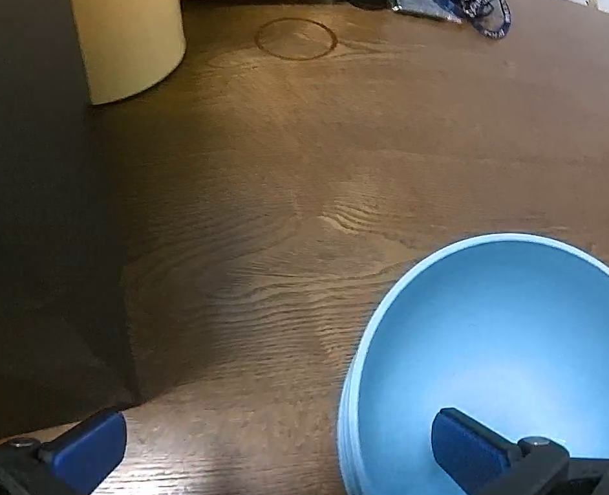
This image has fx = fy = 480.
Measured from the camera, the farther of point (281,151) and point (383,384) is point (281,151).
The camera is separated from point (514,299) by 0.21 m.
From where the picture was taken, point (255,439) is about 0.25 m away.
